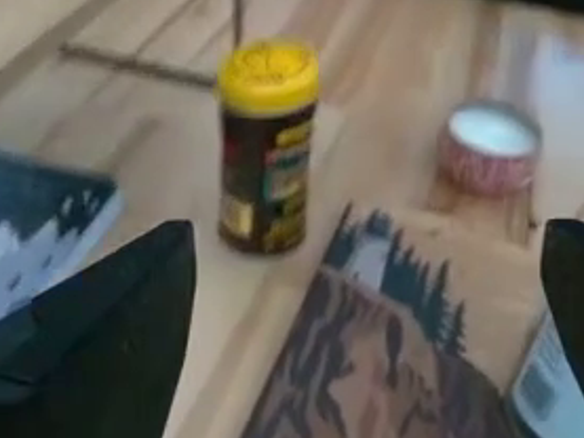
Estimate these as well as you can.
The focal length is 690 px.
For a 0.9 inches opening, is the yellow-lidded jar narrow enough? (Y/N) N
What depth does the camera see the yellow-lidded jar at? 12.0 inches
